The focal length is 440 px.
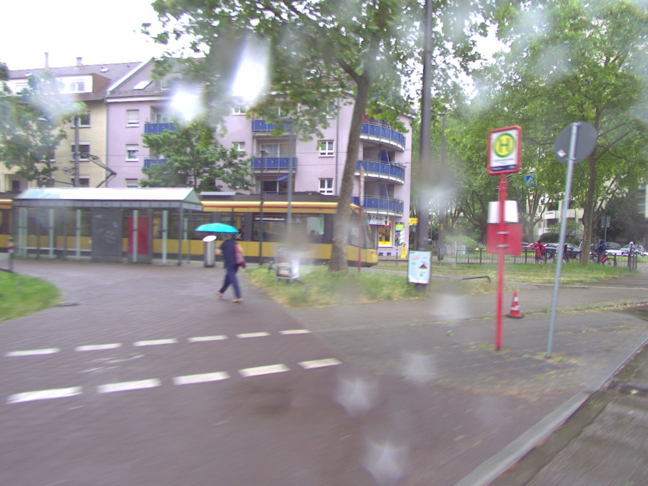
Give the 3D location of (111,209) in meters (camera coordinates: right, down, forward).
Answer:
(-8.84, -1.36, 18.72)

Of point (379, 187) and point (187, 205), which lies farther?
point (379, 187)

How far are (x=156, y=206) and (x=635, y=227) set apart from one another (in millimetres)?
59282

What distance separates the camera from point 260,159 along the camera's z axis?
33417mm

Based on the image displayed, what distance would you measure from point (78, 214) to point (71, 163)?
22856 millimetres

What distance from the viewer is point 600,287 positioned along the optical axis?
14051mm

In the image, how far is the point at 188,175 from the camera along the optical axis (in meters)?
32.4

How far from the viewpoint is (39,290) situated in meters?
9.91

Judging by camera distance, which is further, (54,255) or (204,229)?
(54,255)

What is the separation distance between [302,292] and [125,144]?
32314mm

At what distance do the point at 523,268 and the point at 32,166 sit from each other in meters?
36.3

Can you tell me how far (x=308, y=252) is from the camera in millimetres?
19298

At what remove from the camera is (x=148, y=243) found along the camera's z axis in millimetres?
18458

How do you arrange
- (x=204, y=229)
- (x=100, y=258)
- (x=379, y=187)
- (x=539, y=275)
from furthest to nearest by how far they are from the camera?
(x=379, y=187), (x=100, y=258), (x=539, y=275), (x=204, y=229)

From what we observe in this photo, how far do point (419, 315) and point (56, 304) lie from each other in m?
7.66

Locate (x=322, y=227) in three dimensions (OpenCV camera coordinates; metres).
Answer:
(-0.05, -0.66, 19.18)

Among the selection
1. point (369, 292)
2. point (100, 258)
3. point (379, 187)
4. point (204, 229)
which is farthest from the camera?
point (379, 187)

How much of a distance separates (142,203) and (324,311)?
12.2m

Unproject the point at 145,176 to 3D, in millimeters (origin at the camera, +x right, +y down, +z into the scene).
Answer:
(-14545, -5192, 36539)

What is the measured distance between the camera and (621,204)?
2287 inches

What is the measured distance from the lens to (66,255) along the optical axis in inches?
764

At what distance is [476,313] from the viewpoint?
8.73 metres

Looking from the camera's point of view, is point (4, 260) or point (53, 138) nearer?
point (4, 260)
